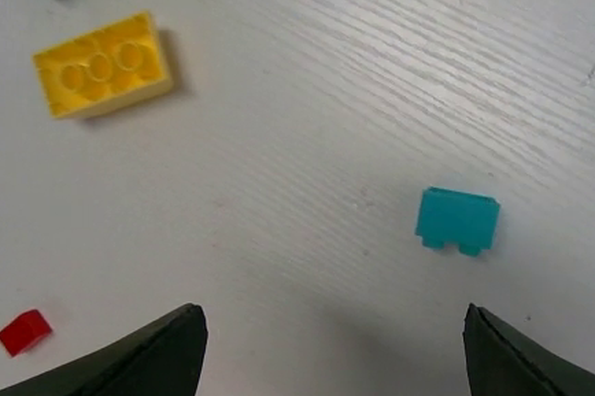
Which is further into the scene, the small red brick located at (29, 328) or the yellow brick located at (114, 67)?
The small red brick.
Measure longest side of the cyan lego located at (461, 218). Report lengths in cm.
3.1 cm.
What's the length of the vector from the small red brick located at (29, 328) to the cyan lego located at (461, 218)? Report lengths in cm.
24.0 cm.
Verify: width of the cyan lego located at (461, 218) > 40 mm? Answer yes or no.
No.
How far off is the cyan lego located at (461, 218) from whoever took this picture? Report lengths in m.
0.217 m.
